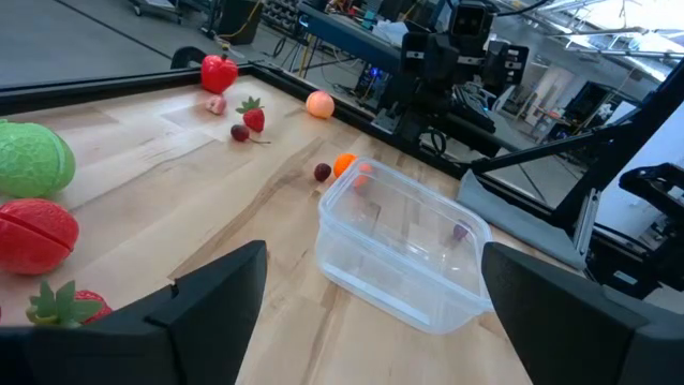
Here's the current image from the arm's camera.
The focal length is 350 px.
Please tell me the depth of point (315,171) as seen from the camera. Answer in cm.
37.7 centimeters
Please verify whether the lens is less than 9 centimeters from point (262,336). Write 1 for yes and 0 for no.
0
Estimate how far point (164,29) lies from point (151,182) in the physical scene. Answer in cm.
331.5 centimeters
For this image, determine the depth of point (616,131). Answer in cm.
61.5 centimeters
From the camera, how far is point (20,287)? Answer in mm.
182 millimeters
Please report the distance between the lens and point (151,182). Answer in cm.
27.8 centimeters
